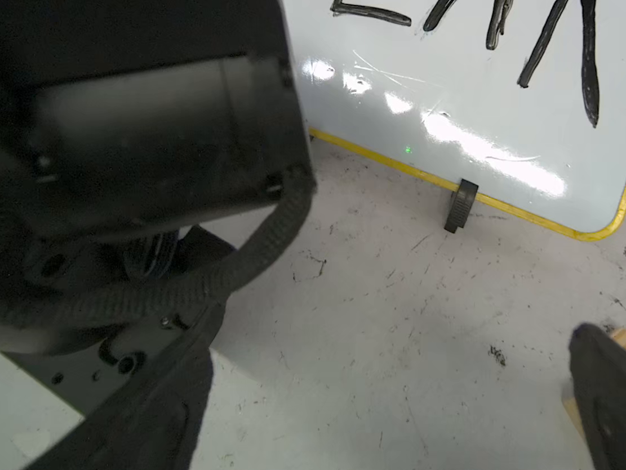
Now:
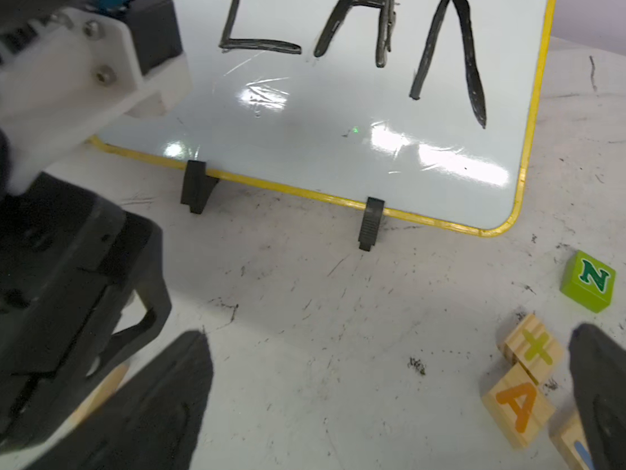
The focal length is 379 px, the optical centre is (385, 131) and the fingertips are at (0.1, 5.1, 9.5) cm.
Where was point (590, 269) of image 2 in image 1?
out of view
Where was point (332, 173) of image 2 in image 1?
[426, 149]
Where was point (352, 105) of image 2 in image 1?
[455, 84]
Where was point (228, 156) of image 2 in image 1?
[325, 115]
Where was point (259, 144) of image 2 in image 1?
[356, 109]
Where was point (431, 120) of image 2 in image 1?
[537, 111]
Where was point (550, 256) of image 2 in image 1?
out of view
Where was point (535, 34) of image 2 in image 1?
out of view
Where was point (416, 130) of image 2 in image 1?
[519, 119]
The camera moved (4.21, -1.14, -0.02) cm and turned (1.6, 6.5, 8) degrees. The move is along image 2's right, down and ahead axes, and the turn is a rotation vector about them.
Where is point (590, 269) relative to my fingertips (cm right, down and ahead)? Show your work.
Match in image 1: out of view, so can't triangulate
Depth by eye ≈ 28.6 cm
Right of the camera ≈ 15.5 cm
Down from the camera ≈ 9.7 cm
From the fingertips = (right, down, depth) − fingertips = (15.5, 9.7, 28.6) − (0.1, 5.1, 9.5) = (15.4, 4.6, 19.1) cm
Between the fingers? no
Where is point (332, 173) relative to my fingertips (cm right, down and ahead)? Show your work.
Match in image 1: (426, 149)
Lens distortion: small
Without the rotation = (426, 149) rotated by (-1.6, -6.5, -8) degrees = (386, 157)
Parallax in x = 386 − 332 = 54 px
Pixels from centre = 386 − 385 = 1 px
Depth = (focal length × move right − pixels from centre × move ahead) / parallax = (379 × 4.21 − 1 × (-0.02)) / 54 = (1595.59 − (-0.02)) / 54 = 1595.61 / 54 = 29.5 cm
Right of the camera ≈ -4.1 cm
Down from the camera ≈ 3.0 cm
From the fingertips = (right, down, depth) − fingertips = (-4.1, 3.0, 29.5) − (0.1, 5.1, 9.5) = (-4.2, -2.1, 20.0) cm
Between the fingers? no
